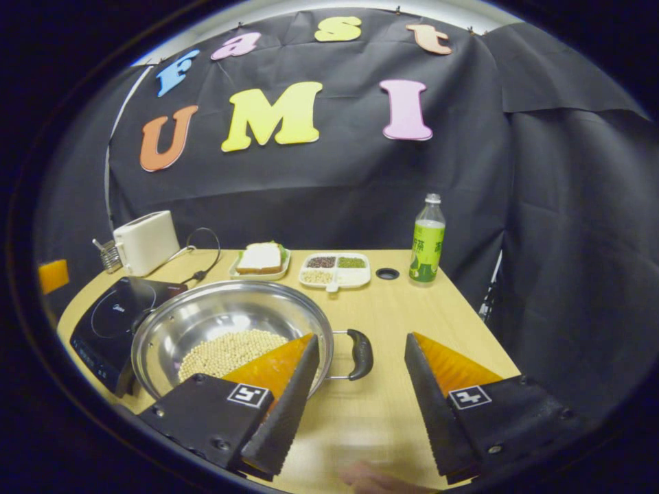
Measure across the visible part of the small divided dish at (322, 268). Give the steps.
Physical size: about 16.4 cm
Edges: (300, 270), (370, 270)
Size in pixels = 370 - 300 = 70 px
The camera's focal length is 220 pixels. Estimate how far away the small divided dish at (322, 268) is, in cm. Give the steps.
Depth = focal length * physical size / size in pixels = 220 * 16.4 / 70 = 51.5 cm
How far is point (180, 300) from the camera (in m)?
0.254
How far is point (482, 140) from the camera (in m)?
0.628
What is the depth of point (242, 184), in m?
0.675
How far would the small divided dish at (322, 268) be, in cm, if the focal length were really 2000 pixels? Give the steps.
Depth = focal length * physical size / size in pixels = 2000 * 16.4 / 70 = 468.6 cm
